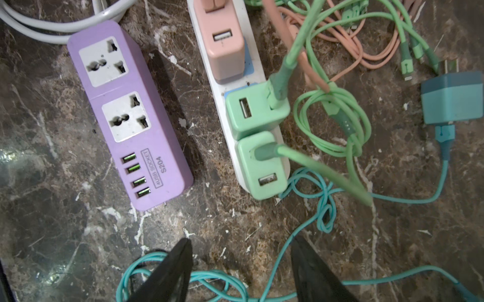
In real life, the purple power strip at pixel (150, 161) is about 15.7 cm long.
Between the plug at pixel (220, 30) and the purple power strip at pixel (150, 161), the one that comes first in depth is the plug.
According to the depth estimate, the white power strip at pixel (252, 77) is 15.7 cm from the camera.
